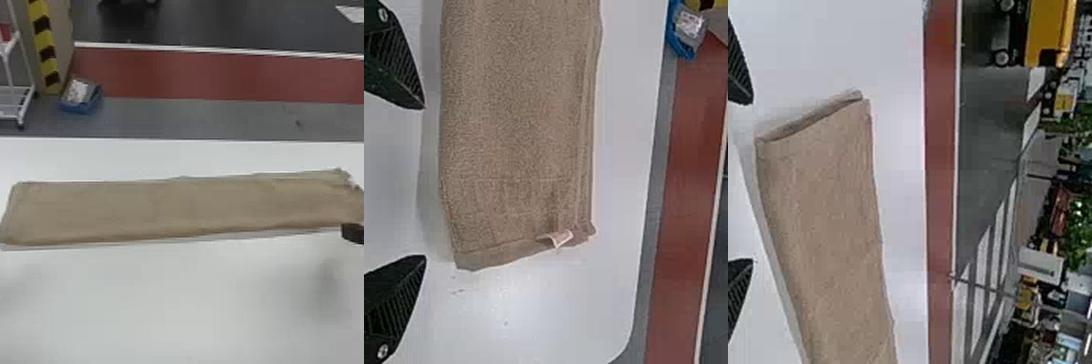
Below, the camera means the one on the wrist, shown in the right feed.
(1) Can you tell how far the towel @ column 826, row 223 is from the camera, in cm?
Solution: about 38 cm
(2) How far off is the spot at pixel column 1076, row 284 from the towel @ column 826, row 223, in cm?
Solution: about 1201 cm
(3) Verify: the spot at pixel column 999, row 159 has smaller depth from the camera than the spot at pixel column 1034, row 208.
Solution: yes
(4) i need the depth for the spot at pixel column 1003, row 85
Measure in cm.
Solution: about 451 cm
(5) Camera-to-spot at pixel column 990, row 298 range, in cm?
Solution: about 613 cm
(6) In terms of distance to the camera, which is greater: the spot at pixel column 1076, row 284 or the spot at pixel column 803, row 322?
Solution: the spot at pixel column 1076, row 284
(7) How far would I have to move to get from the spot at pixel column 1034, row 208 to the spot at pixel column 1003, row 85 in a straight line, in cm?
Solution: about 547 cm
